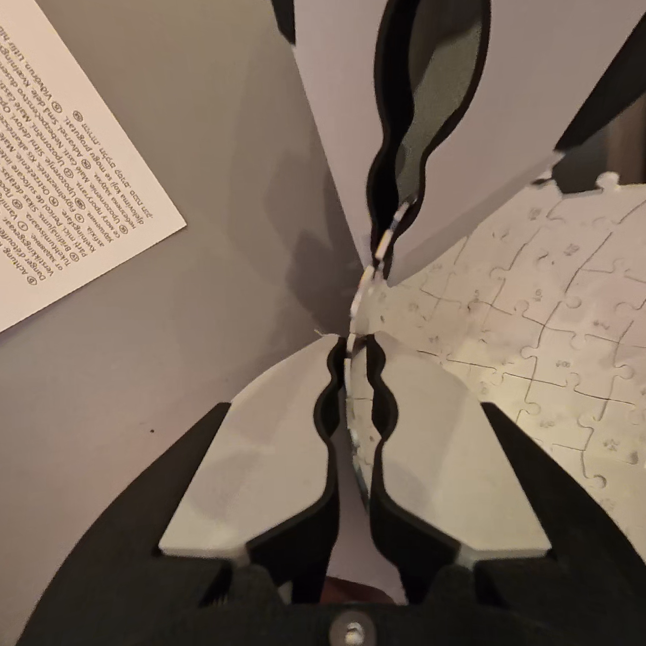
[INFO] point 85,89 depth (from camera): 13.8 centimetres.
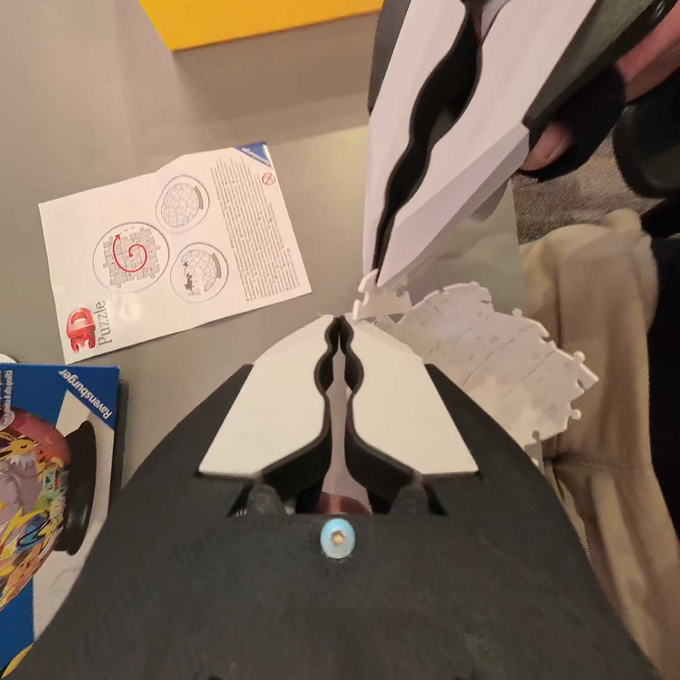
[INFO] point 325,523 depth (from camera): 5.1 centimetres.
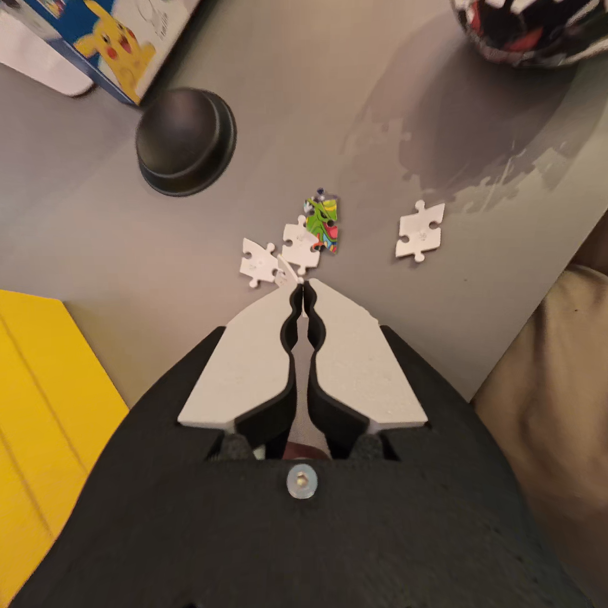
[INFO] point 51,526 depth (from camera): 11.8 centimetres.
